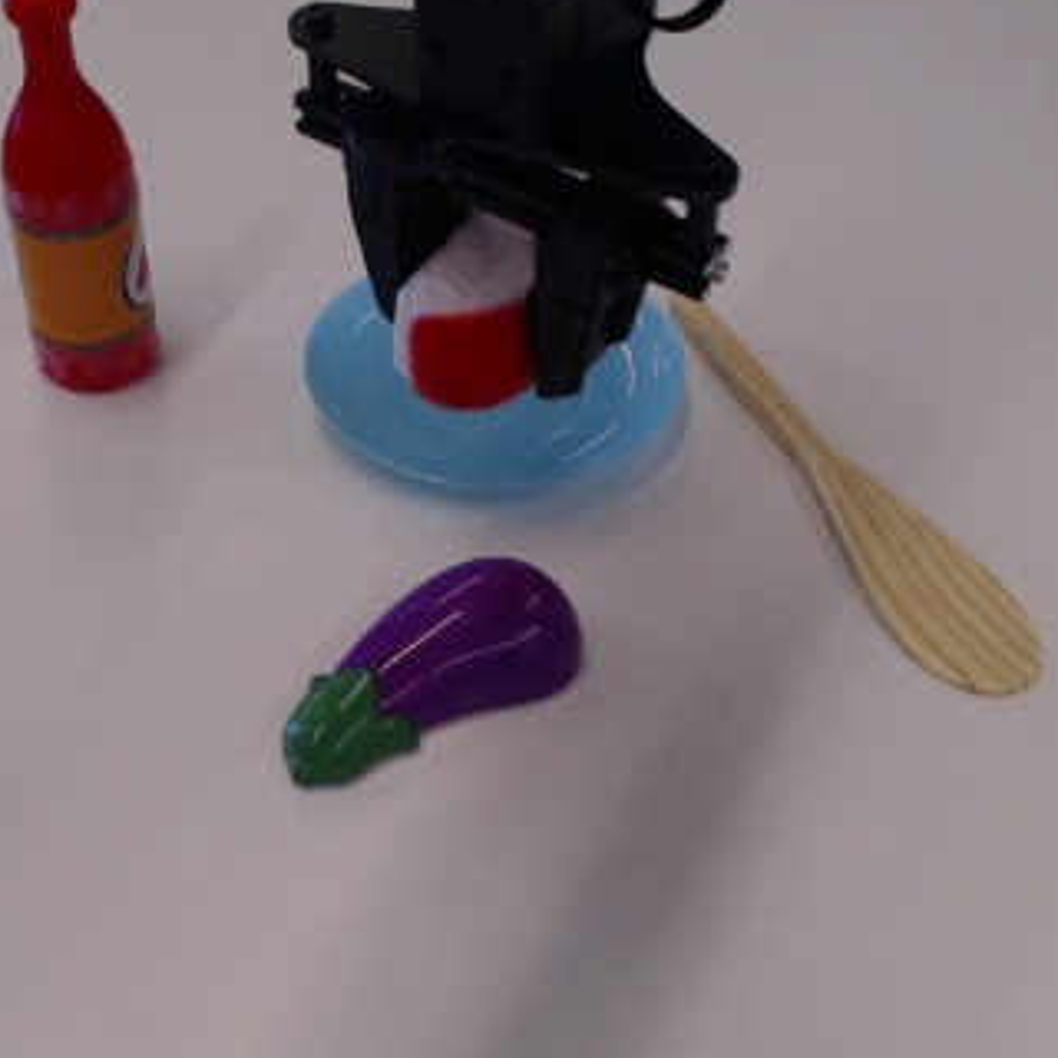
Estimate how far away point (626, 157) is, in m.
0.387
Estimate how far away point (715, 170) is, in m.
0.383
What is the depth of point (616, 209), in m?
0.395
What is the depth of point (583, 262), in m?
0.398
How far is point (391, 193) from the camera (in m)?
0.423
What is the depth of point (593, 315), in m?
0.410
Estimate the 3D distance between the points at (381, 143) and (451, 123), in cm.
2.5
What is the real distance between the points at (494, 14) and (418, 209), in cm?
7.2
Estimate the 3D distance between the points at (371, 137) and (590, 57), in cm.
4.9
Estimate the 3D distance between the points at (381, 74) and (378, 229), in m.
0.036
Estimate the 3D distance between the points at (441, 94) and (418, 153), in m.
0.027
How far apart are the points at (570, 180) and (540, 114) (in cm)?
2.7
